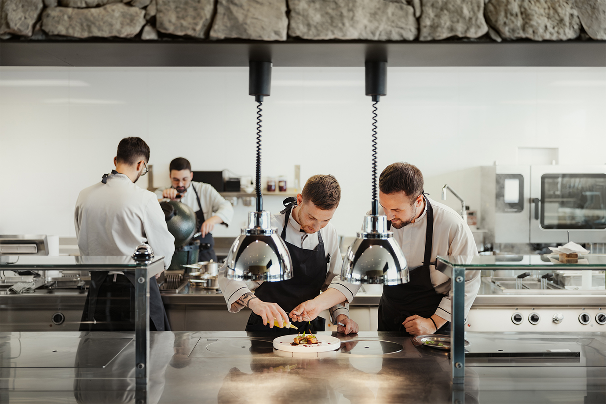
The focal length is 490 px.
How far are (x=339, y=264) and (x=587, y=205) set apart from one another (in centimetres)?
345

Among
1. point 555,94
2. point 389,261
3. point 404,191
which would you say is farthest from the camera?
point 555,94

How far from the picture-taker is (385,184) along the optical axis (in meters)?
2.12

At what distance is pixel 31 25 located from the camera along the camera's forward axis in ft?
4.83

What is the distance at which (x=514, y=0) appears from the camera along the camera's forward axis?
57.9 inches

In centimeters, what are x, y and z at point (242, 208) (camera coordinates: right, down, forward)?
(-64, 6, 516)

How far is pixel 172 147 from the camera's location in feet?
16.6

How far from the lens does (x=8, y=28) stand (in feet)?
4.82

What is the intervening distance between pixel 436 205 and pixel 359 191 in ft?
9.09

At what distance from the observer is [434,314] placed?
86.2 inches

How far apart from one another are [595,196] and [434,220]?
3.33 meters

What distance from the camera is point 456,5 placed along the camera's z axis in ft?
4.81

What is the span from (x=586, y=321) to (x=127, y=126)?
4381 mm

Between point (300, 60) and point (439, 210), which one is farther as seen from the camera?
point (439, 210)

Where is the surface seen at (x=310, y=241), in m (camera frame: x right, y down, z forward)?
(0.04, 0.20, 2.43)

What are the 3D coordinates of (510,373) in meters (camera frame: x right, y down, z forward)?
(0.69, 0.57, 1.63)

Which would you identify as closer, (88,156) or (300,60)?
(300,60)

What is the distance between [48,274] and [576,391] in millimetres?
3113

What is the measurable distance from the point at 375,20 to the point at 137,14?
2.32ft

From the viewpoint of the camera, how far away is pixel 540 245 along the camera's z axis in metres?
4.93

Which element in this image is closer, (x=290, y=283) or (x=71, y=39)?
(x=71, y=39)

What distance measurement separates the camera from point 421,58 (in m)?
1.61

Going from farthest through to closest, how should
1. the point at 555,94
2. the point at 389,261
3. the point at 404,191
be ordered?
1. the point at 555,94
2. the point at 404,191
3. the point at 389,261
